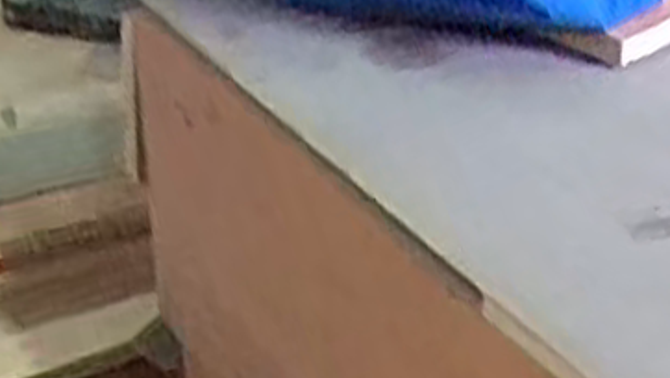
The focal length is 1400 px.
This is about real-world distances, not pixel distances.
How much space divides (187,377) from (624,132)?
1.595 feet

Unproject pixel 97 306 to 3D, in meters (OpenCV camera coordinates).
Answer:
(-0.188, 0.093, 1.147)

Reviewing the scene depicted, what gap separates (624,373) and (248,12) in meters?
0.339

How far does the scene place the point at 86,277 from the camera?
114.3 cm

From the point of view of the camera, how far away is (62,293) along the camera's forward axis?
113.6 cm

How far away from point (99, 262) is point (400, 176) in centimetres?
54.3

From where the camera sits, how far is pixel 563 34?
0.809 m

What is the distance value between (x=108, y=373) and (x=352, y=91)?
404 millimetres

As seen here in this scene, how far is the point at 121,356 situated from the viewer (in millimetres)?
1075

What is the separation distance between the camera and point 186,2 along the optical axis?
0.789 metres

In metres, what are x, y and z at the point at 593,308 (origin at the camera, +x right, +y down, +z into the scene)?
(0.106, 0.049, 0.570)

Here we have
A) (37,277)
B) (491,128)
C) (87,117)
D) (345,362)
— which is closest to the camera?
(491,128)

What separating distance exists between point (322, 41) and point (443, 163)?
140 mm

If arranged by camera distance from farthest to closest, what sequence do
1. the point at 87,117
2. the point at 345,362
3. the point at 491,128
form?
the point at 87,117 → the point at 345,362 → the point at 491,128

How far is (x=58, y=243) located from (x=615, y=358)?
0.672m

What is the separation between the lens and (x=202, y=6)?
777 millimetres

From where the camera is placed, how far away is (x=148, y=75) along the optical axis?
0.831m

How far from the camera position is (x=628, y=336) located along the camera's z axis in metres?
0.553

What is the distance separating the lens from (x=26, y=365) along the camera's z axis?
111.6 cm

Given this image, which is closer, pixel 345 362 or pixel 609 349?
pixel 609 349

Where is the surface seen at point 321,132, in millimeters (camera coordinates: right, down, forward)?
(-7, -30, 745)

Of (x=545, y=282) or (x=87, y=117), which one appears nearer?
(x=545, y=282)

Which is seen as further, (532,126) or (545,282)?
(532,126)
